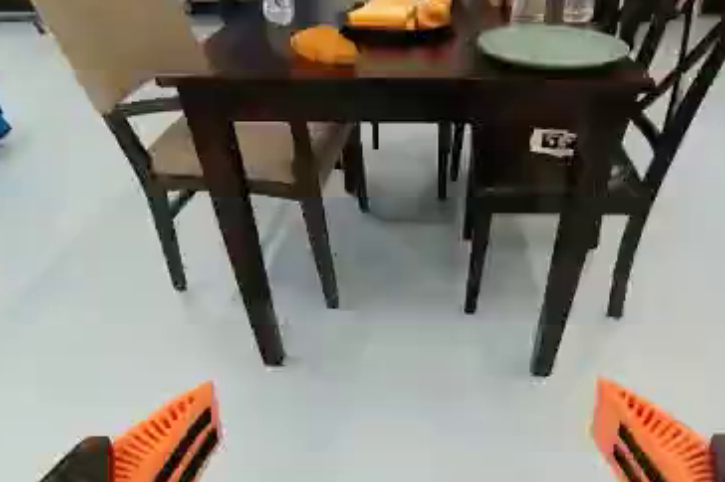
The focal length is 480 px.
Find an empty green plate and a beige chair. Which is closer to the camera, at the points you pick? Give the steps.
Empty green plate: pixel (554, 46), depth ≈ 82.8 cm
Beige chair: pixel (122, 18), depth ≈ 109.9 cm
Compare the depths: 82.8 < 109.9
Closer: empty green plate
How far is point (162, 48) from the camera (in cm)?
124.1
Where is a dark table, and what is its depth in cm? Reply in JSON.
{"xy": [429, 98], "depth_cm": 76.1}
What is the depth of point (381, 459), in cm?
104.5
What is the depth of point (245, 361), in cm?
125.8
